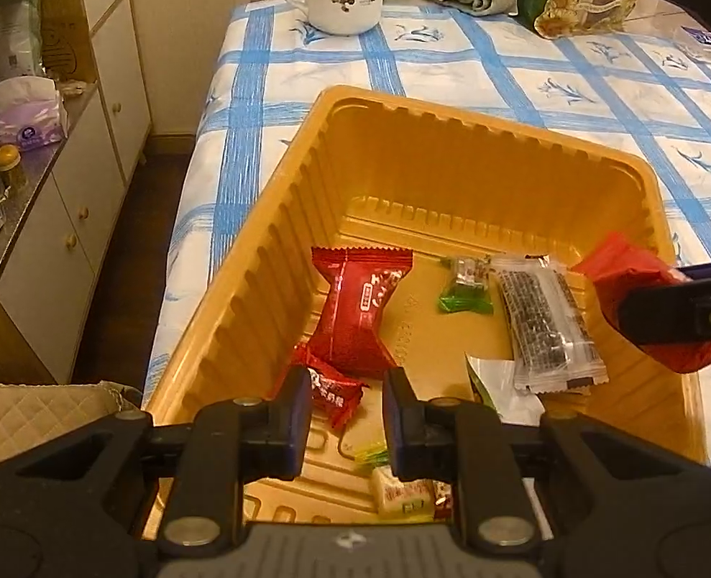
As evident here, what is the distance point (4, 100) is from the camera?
763 mm

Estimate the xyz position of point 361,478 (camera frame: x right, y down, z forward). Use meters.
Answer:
(0.003, 0.085, 0.231)

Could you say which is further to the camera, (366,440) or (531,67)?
(531,67)

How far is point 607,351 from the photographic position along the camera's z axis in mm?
259

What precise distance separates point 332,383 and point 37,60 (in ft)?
3.301

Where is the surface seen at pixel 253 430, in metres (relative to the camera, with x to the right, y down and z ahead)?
(-0.019, 0.027, 0.098)

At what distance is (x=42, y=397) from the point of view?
0.564 meters

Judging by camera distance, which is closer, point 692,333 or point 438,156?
point 692,333

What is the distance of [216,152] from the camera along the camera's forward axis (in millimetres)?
369

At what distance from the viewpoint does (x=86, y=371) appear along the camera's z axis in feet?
3.310

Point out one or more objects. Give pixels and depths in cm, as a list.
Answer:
- orange plastic tray (478,137): 30.5 cm
- green candy (464,284): 28.7 cm
- small red candy (332,392): 24.0 cm
- red packet (361,306): 25.1 cm
- green-yellow candy (400,493): 21.5 cm

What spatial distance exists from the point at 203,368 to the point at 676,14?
0.926 metres

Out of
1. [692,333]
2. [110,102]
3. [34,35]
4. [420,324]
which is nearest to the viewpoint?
[692,333]

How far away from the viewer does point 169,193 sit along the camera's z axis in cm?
134.6

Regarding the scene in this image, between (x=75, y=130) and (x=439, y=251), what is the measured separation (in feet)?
2.882

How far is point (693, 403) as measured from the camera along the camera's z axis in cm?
19.0

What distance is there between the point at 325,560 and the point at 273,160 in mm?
336

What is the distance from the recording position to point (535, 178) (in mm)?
312
